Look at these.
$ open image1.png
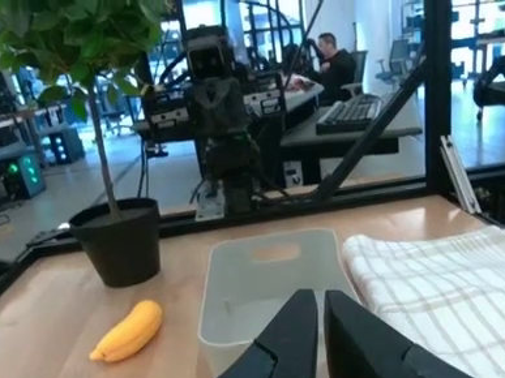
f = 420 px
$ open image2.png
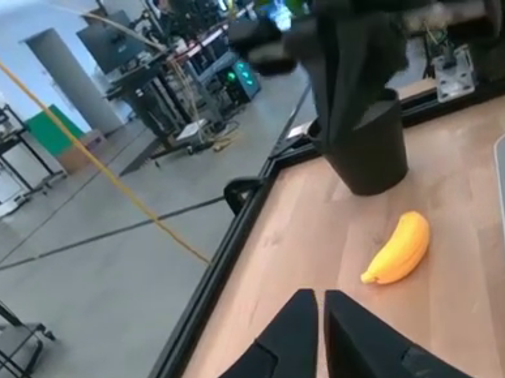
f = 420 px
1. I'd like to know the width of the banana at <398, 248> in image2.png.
1.4 inches
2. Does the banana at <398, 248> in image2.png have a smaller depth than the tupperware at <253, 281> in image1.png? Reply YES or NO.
YES
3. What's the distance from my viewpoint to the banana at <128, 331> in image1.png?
17.1 inches
